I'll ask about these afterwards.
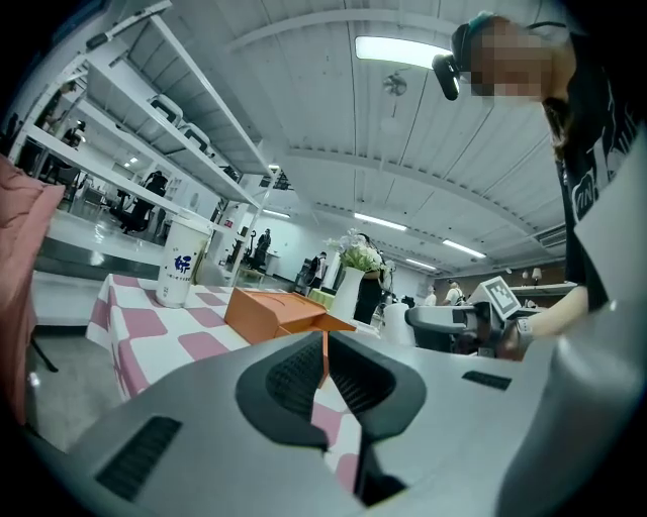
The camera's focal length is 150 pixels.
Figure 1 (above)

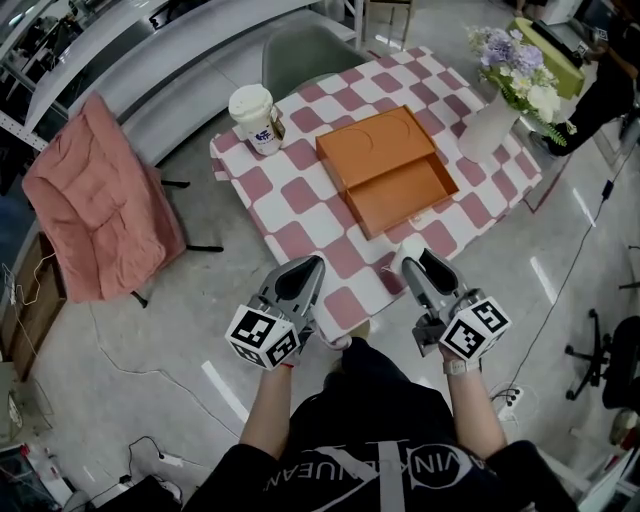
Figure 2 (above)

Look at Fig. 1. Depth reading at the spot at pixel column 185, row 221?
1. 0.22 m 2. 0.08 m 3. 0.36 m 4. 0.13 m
1. 0.22 m
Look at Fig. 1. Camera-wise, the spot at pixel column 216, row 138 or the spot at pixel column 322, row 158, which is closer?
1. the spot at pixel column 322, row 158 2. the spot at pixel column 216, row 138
2. the spot at pixel column 216, row 138
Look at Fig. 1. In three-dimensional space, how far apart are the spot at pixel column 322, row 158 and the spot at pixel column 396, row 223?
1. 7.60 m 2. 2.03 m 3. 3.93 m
2. 2.03 m
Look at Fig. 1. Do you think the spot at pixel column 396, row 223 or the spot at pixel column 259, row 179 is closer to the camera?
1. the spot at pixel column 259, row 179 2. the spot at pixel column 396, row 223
1. the spot at pixel column 259, row 179
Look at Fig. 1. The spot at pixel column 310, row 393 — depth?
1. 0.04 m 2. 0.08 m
2. 0.08 m
